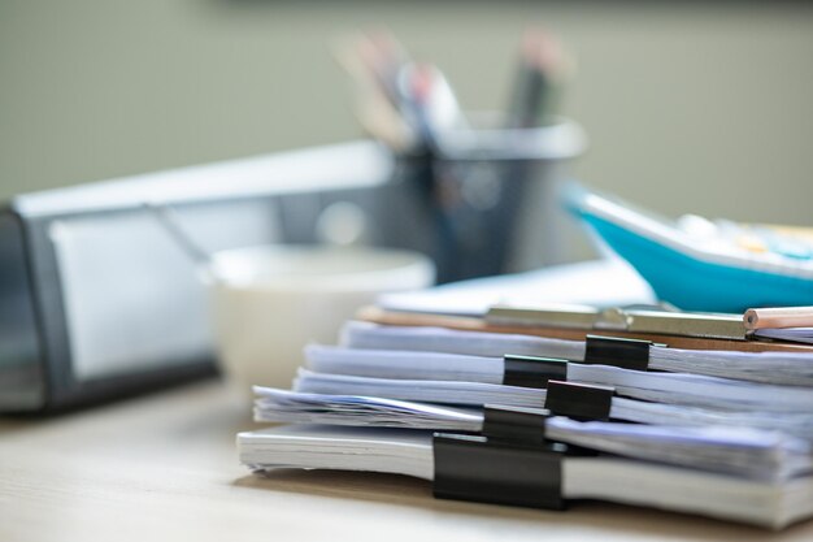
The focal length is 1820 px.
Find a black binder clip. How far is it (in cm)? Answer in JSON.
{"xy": [498, 471], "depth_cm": 57.3}
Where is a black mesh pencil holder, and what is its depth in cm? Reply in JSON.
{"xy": [483, 200], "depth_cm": 89.2}
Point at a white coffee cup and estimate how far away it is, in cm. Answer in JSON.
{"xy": [298, 300], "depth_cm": 70.2}
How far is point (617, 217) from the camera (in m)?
0.638
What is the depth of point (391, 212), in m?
0.892
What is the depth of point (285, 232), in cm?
82.8
